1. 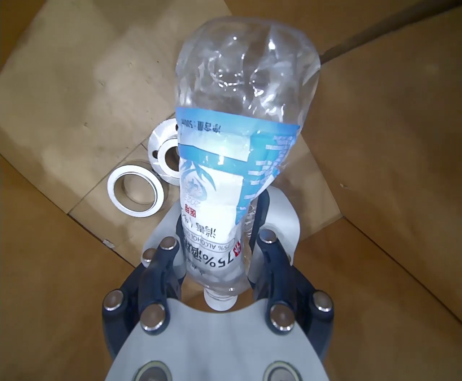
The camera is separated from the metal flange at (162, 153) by 14 centimeters.
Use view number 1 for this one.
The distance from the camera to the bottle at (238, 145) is 6 centimeters.
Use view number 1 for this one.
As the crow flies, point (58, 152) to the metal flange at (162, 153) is 9 centimeters.
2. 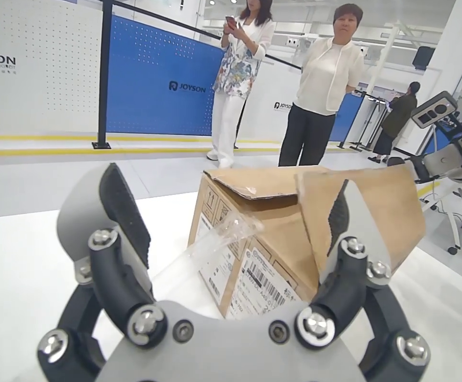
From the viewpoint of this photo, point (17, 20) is 127 centimeters away.
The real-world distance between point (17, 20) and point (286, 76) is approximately 254 centimeters.
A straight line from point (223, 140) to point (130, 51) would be 106 centimeters long.
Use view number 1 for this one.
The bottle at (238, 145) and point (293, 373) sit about 7 centimeters from each other.
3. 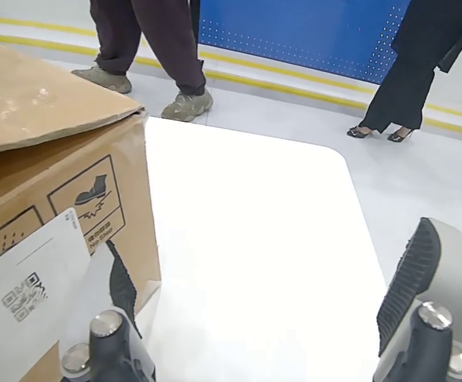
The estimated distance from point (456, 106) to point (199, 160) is 256 centimeters.
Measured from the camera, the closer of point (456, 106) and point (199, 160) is point (199, 160).
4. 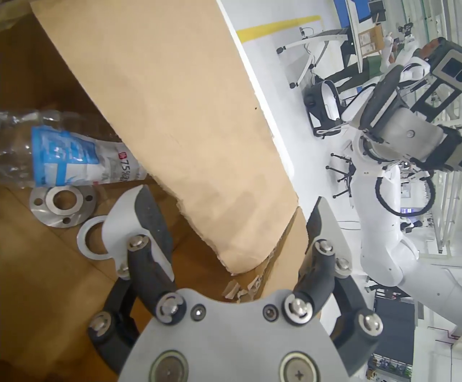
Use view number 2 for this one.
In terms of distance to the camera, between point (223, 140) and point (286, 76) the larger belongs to point (286, 76).
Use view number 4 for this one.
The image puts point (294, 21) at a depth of 229 centimeters.
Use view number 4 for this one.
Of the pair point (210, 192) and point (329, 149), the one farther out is point (329, 149).
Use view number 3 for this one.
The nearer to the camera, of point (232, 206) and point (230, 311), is point (230, 311).
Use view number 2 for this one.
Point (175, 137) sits 238 centimeters from the camera.
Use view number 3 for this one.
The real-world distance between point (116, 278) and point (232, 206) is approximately 25 centimeters.
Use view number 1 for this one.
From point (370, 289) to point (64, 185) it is 27 centimeters.
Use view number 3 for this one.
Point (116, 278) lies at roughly 10 centimeters from the camera.
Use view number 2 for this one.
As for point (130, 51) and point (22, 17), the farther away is point (130, 51).
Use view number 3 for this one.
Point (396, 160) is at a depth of 155 centimeters.
